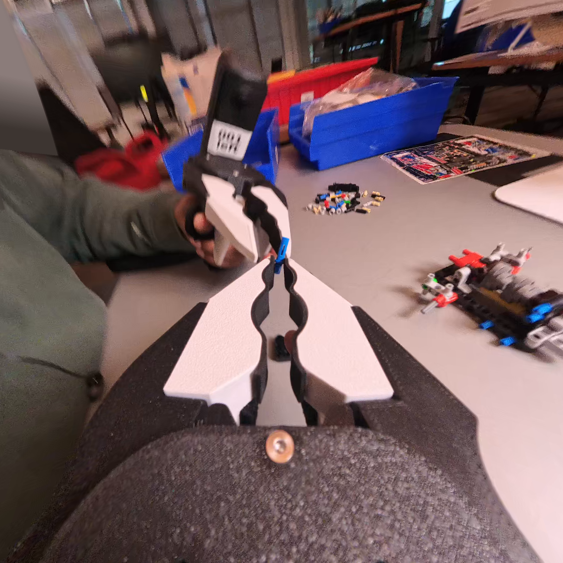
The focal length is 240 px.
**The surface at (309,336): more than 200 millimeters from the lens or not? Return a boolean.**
false

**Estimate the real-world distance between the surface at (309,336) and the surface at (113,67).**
6362 millimeters

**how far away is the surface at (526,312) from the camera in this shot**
180 millimeters

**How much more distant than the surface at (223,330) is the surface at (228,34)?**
4685 millimeters

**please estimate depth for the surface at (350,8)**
4986 millimeters

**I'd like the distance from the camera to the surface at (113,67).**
4197 millimeters

